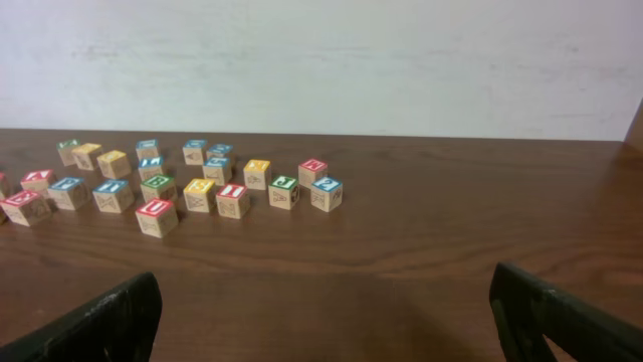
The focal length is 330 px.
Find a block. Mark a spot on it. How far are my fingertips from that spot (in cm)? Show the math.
Where the fingertips would meet: at (317, 299), depth ≈ 9.5 cm
Block: at (157, 216), depth ≈ 35.3 cm
Ahead = object depth - fingertip depth = 35.3 - 9.5 = 25.8 cm
Right of the fingertips ≈ -17.5 cm
Down from the fingertips ≈ 0.6 cm
Straight-line distance = √(ahead² + right² + down²) = √(25.8² + (-17.5)² + 0.6²) = 31.2 cm
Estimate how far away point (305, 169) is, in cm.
44.8
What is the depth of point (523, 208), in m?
0.417
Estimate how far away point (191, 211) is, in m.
0.410
